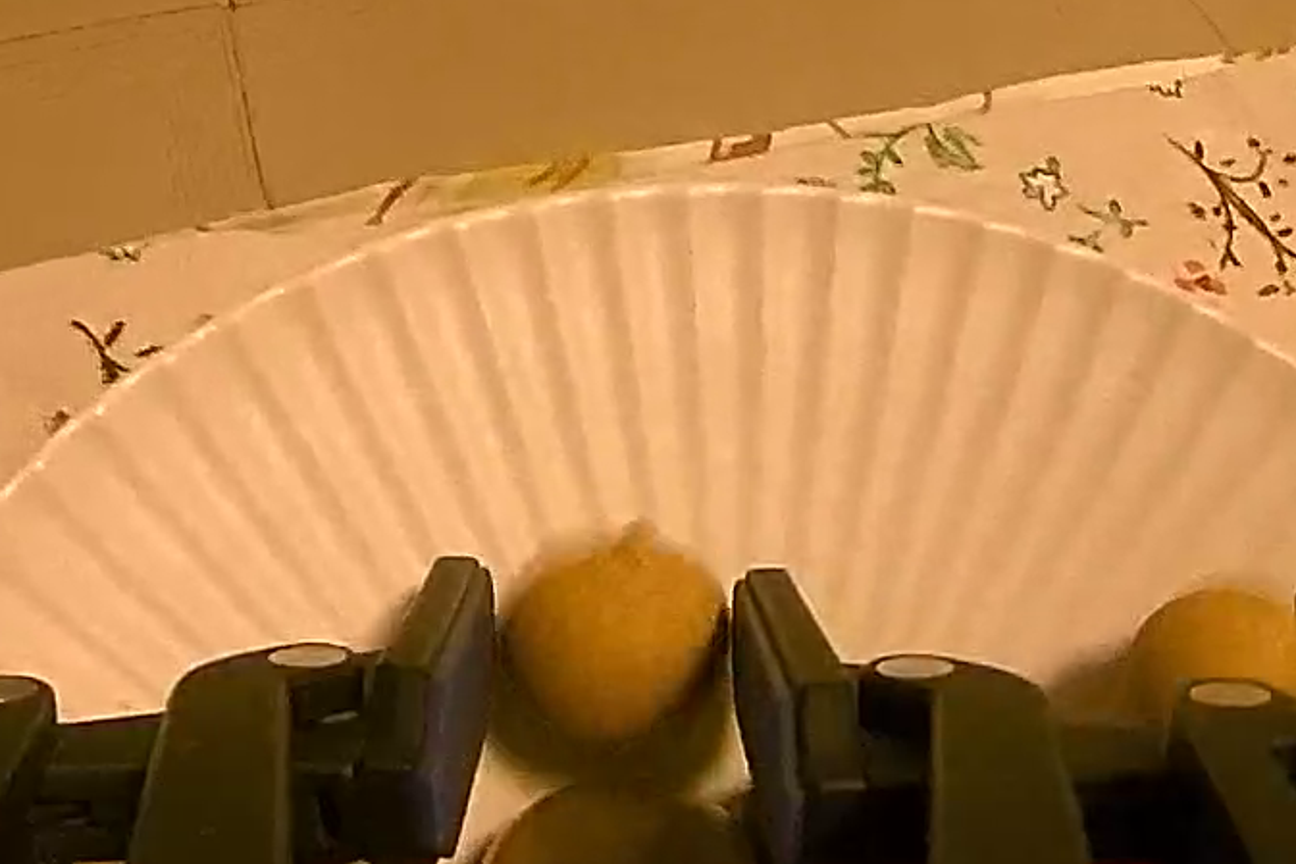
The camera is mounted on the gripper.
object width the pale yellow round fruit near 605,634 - 20 mm
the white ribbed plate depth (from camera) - 156 mm
